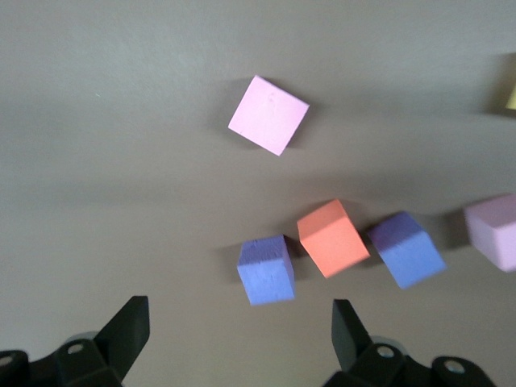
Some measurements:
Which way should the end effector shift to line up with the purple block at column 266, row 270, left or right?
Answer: Relative to my fingers, the purple block at column 266, row 270 is on my right.
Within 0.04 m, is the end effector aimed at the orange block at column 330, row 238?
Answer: no
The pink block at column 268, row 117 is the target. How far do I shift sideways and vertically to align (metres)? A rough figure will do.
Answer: In the plane perpendicular to the gripper's axis, the tool must move to align with the pink block at column 268, row 117 by 0.02 m right and 0.13 m up.
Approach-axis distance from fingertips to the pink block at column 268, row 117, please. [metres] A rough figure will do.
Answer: Only counting the approach direction, the pink block at column 268, row 117 is forward of the fingertip plane by 0.17 m.
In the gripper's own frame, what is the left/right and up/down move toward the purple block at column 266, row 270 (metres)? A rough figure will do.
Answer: To line the gripper up with the purple block at column 266, row 270 in its own frame, it should move 0.02 m right and 0.05 m down.
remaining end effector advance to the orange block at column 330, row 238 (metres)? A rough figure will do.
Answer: For the fingertips to be even with the orange block at column 330, row 238, the arm must advance 0.21 m.
